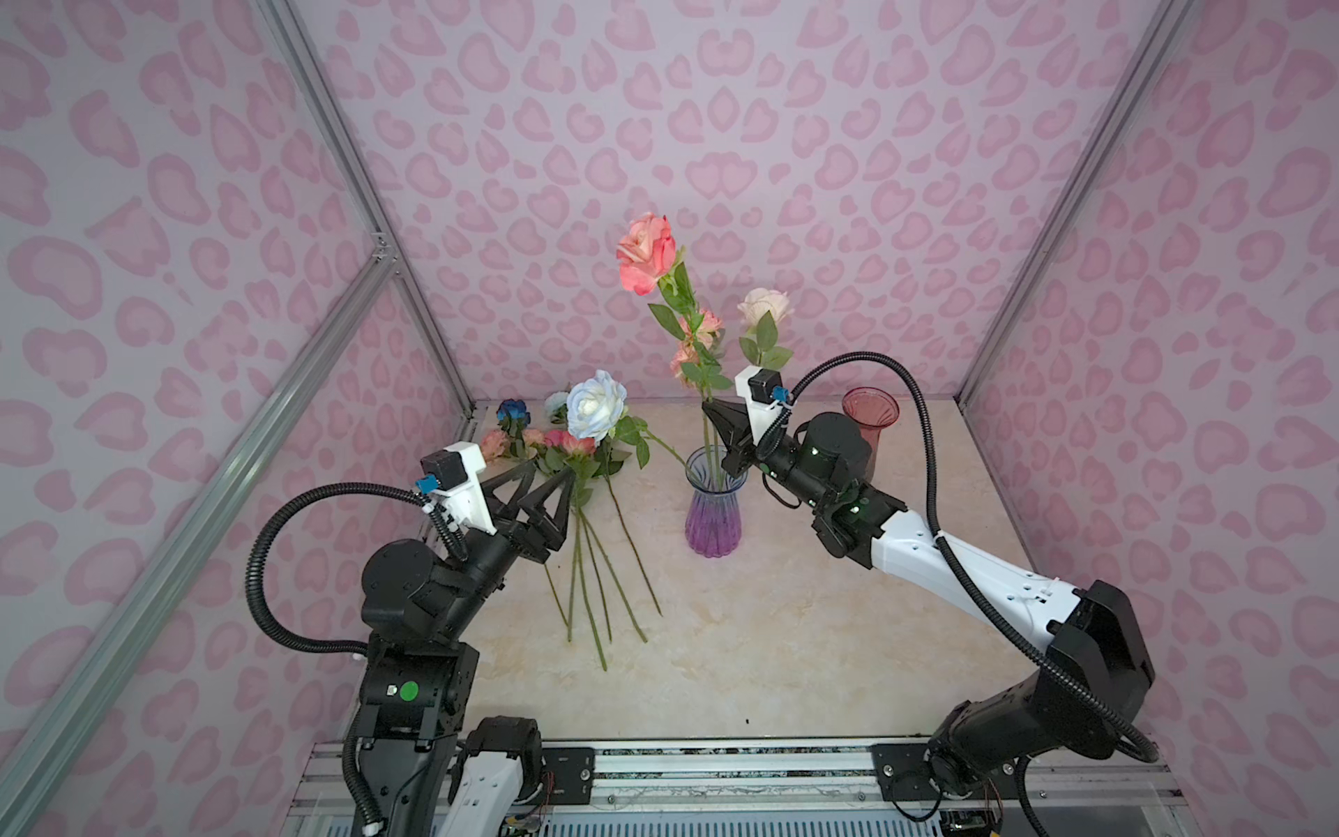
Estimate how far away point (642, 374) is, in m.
1.214
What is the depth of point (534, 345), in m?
1.159
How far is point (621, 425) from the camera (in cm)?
64.6
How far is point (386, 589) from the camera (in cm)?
42.1
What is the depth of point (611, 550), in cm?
98.3
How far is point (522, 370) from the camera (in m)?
1.205
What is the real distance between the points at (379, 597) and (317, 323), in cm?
58.6
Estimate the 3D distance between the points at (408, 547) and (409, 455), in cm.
69.1
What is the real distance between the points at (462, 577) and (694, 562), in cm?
52.5
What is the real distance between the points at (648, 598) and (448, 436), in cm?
64.5
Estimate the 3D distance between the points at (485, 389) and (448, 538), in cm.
84.8
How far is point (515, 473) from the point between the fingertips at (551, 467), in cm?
4.2
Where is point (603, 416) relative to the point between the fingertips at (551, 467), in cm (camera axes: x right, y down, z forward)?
5.8, -5.9, 1.5
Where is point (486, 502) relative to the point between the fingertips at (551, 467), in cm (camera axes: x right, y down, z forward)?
-3.9, 3.0, -9.2
